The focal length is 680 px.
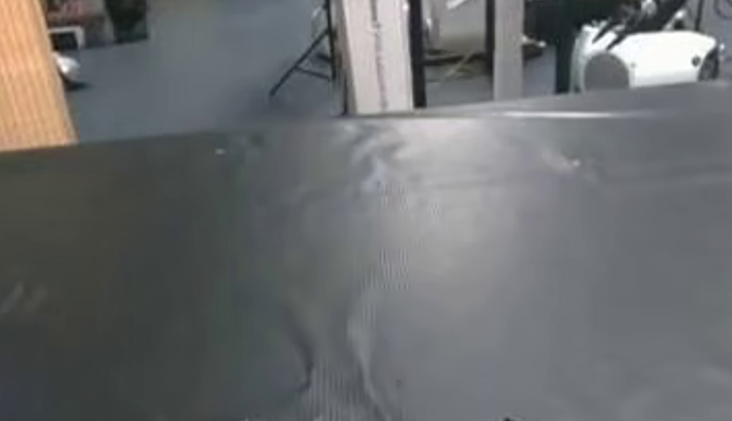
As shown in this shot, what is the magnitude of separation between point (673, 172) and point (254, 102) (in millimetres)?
3018

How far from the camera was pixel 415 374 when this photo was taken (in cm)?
30.9

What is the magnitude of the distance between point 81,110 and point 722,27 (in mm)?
3194

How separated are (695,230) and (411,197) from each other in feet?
0.581

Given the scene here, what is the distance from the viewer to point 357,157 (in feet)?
1.769

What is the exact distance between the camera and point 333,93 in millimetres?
3338

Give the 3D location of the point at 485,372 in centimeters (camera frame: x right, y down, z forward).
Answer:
(5.5, 7.4, 30.6)

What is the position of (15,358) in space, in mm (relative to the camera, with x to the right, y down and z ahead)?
(-185, 78, 346)

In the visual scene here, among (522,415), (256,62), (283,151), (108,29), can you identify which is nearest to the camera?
(522,415)

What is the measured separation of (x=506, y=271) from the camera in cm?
37.9

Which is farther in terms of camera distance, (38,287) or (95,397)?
(38,287)

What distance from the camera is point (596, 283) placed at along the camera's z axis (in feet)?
1.185

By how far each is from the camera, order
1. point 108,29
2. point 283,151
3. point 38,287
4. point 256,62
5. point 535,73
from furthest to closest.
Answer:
point 108,29 → point 256,62 → point 535,73 → point 283,151 → point 38,287

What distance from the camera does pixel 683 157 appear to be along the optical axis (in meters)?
0.487

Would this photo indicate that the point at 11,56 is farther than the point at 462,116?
Yes

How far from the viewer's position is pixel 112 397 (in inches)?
12.31

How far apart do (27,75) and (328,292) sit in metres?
2.458

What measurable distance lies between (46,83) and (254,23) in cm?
254.5

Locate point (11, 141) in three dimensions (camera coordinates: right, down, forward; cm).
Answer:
(-127.6, -24.6, 242.9)

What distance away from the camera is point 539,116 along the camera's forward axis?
1.901 ft

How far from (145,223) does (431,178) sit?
0.205 m

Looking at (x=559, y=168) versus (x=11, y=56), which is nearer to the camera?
(x=559, y=168)

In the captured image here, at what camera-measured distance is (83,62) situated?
14.472 feet
